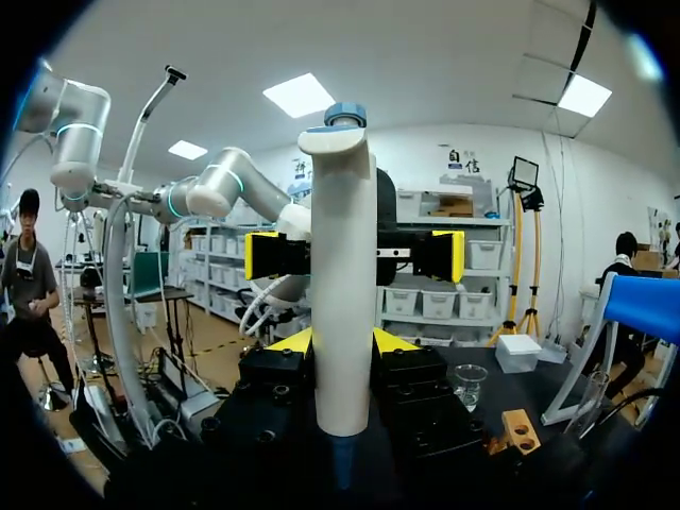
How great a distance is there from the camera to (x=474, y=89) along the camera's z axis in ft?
4.85

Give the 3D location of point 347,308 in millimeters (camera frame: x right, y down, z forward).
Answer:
(1, 22, 79)

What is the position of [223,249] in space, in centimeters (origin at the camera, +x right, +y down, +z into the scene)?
(-168.1, 1.4, 281.2)

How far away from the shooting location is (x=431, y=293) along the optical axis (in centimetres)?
166.4

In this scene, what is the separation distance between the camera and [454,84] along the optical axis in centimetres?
149.5

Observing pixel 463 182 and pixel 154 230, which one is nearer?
pixel 463 182

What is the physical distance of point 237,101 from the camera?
1.92 meters

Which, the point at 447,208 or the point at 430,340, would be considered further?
the point at 447,208

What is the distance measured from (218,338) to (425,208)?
264.4cm

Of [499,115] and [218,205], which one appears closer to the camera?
[218,205]

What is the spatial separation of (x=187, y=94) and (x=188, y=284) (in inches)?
124.51

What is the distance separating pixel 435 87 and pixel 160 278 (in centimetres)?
250.7

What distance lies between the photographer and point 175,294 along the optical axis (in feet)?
3.50

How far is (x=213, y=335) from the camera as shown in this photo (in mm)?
2188

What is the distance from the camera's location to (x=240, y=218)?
2.61 metres

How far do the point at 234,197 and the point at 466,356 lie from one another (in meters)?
0.78

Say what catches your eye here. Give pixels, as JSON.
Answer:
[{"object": "small glass beaker", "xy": [470, 386]}]

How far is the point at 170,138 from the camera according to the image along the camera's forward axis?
2.42 meters
